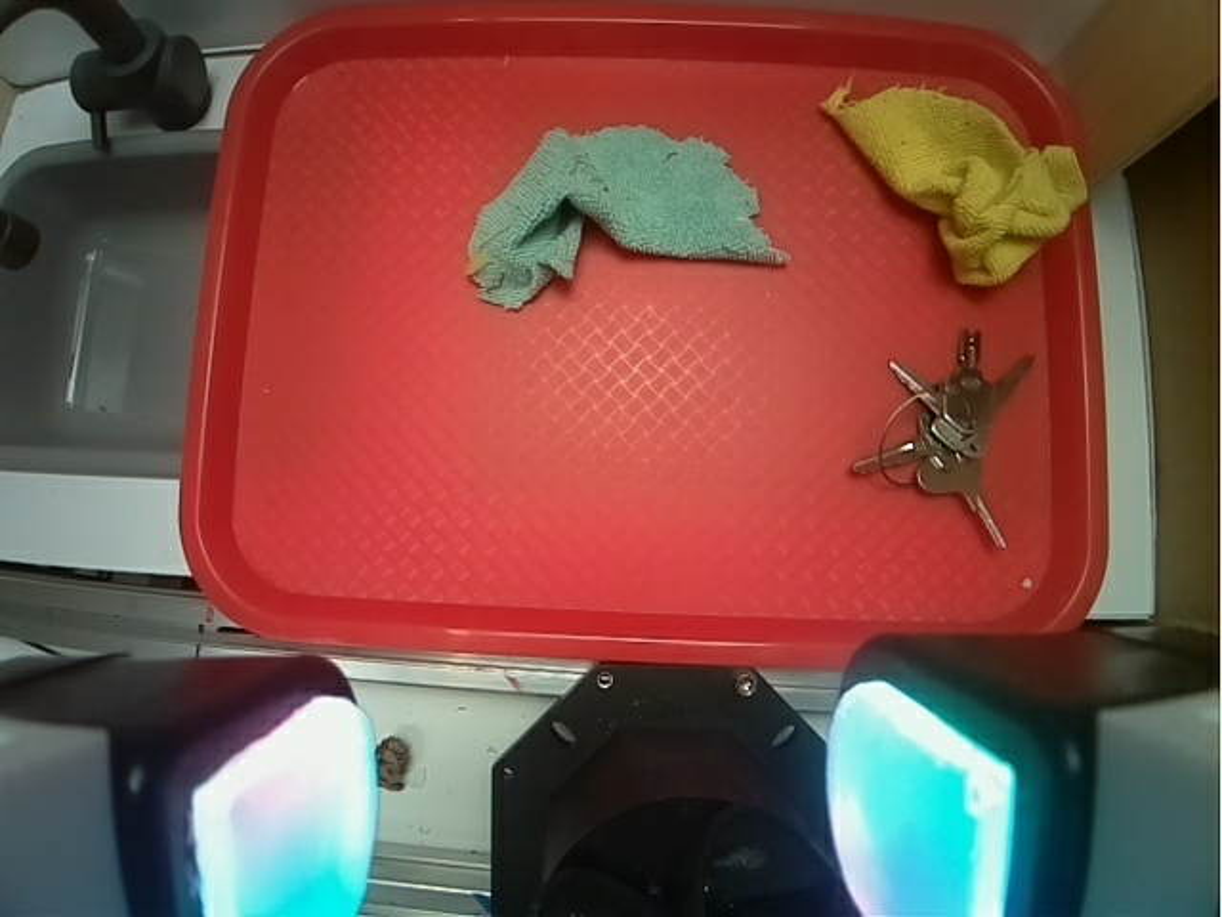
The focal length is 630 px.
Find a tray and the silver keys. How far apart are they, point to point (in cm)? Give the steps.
Tray: pixel (631, 595), depth ~ 28.2 cm
Silver keys: pixel (944, 438), depth ~ 27.9 cm
Difference across the image ~ 15.8 cm
Depth difference = 28.2 - 27.9 = 0.3 cm
Straight-line distance = sqrt(difference across the image**2 + depth difference**2) = sqrt(15.8**2 + 0.3**2) = 15.8 cm
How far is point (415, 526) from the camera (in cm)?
28.8
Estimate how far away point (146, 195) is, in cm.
32.0
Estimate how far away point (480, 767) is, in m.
0.28
